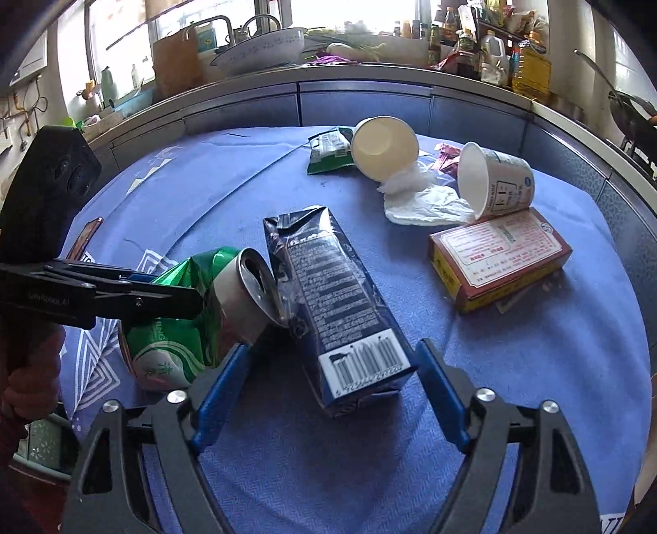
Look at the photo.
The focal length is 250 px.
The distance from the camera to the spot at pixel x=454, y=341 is 145 mm.
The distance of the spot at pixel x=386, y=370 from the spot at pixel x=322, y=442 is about 68 mm.
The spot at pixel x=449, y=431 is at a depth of 69 mm.
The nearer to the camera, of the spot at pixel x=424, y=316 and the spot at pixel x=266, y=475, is the spot at pixel x=266, y=475.
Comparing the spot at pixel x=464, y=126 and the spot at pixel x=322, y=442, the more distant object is the spot at pixel x=464, y=126.
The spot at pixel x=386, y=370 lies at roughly 89 mm from the camera.
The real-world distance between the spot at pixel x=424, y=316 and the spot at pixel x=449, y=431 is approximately 96 mm.
